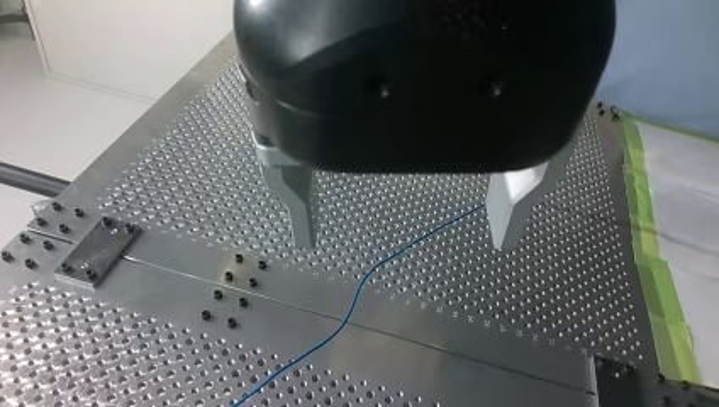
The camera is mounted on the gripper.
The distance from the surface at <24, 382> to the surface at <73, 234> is 19 centimetres.
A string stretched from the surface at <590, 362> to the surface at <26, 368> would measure 61 centimetres.
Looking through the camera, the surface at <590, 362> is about 61 centimetres away.
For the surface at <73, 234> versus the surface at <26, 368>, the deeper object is the surface at <73, 234>.
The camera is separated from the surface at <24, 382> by 49 centimetres.
